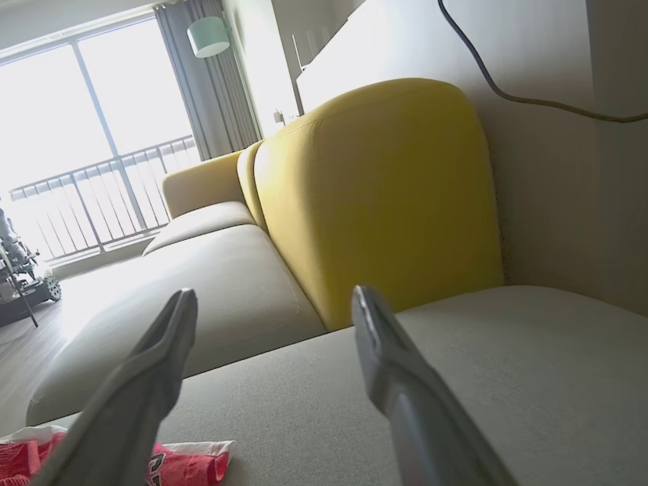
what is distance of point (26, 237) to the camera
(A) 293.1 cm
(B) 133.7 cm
A
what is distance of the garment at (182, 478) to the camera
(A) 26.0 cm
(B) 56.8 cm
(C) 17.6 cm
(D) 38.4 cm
A
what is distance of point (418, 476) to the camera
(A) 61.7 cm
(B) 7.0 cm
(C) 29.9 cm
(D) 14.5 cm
B
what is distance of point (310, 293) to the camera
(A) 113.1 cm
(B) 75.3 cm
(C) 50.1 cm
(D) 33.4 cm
B
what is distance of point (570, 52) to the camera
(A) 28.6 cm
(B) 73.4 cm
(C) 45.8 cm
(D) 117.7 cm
C
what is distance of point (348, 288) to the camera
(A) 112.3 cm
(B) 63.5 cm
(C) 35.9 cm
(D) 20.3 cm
B
